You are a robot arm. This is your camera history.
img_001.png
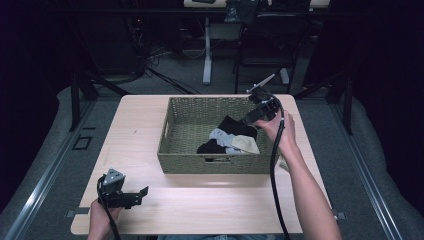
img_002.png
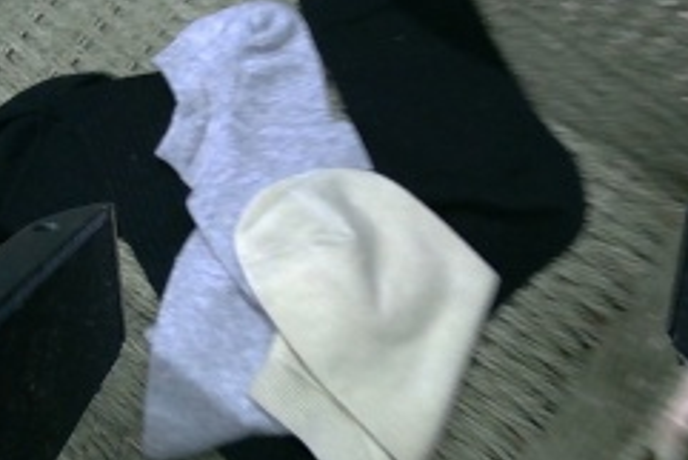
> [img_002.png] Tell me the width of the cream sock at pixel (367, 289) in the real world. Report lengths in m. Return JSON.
{"answer_m": 0.081}
